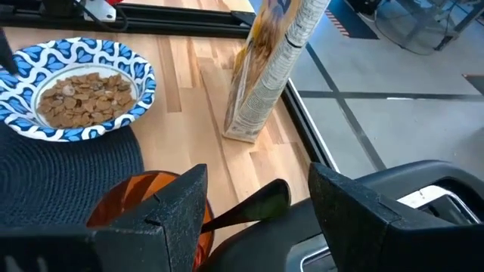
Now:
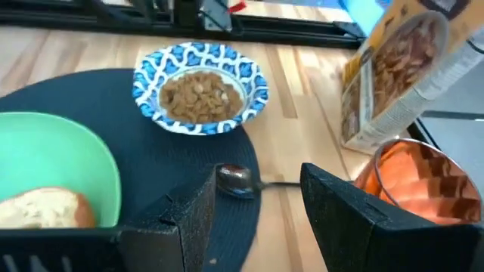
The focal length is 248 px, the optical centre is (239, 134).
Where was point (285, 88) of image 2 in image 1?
[173, 80]
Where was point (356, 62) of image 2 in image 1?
[244, 52]
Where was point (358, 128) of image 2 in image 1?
[232, 118]
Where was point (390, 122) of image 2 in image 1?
[251, 112]
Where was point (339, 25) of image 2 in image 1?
[236, 14]
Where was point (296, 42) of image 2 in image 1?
[190, 33]
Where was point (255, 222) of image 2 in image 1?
hidden
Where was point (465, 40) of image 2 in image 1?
[284, 34]
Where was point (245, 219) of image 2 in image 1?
hidden
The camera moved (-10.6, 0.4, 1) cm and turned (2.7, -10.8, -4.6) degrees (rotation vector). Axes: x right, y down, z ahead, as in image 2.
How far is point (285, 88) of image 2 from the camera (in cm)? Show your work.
In image 1: (173, 80)
Lens distortion: small
Corrected for the turn = (173, 80) rotated by (-2.7, 10.8, 4.6) degrees = (225, 90)
Parallax in x = 225 - 285 = -60 px
Pixels from centre = 225 - 239 = -14 px
Depth = (focal length * move right - pixels from centre * move ahead) / parallax = (248 * (-10.6) - (-14) * 1) / (-60) = (-2628.8 - (-14)) / (-60) = -2614.8 / (-60) = 43.6 cm
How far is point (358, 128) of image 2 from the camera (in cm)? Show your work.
In image 1: (232, 118)
Lens distortion: small
Corrected for the turn = (232, 118) rotated by (-2.7, 10.8, 4.6) degrees = (280, 131)
Parallax in x = 280 - 358 = -78 px
Pixels from centre = 280 - 239 = 41 px
Depth = (focal length * move right - pixels from centre * move ahead) / parallax = (248 * (-10.6) - 41 * 1) / (-78) = (-2628.8 - 41) / (-78) = -2669.8 / (-78) = 34.2 cm
